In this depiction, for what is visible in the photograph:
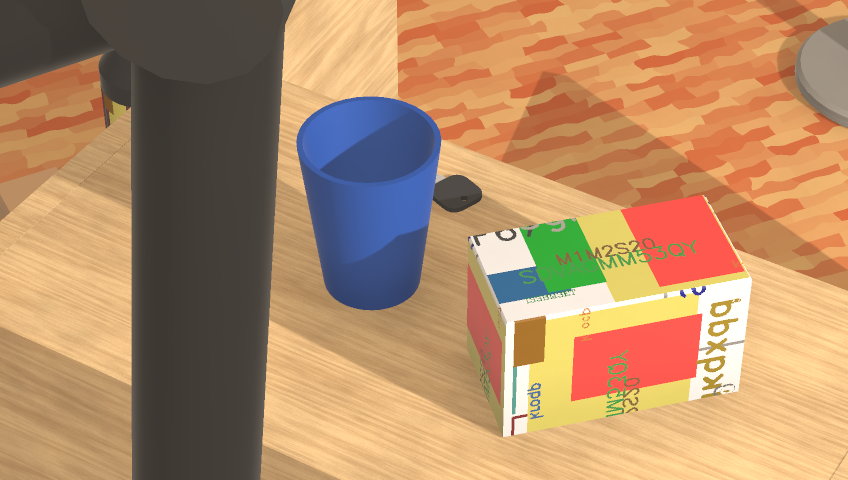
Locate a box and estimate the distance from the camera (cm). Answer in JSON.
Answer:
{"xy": [606, 314], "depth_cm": 104.6}

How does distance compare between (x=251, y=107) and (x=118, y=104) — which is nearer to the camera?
(x=251, y=107)

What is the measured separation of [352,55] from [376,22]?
3.4 centimetres

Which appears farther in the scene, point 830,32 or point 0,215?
point 830,32

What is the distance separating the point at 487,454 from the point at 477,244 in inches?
3.90

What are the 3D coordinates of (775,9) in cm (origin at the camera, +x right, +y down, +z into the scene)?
(26.6, -17.5, 172.4)

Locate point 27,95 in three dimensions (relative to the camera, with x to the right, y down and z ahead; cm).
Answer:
(-28.7, -10.5, 164.7)

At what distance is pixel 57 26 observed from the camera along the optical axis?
2.380ft

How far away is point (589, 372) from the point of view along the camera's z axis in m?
1.068

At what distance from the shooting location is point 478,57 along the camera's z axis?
1.679 m

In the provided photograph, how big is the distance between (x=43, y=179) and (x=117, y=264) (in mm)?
347

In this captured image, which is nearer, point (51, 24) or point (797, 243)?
point (51, 24)

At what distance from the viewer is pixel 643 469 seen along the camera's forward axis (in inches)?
41.98

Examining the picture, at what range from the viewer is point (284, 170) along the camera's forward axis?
123.4cm

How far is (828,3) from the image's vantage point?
1730 mm

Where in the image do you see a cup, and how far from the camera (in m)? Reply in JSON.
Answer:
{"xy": [370, 217], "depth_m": 1.098}

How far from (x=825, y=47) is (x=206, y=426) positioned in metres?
0.925

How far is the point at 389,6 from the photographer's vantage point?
152.5 centimetres

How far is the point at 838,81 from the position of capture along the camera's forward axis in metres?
1.633
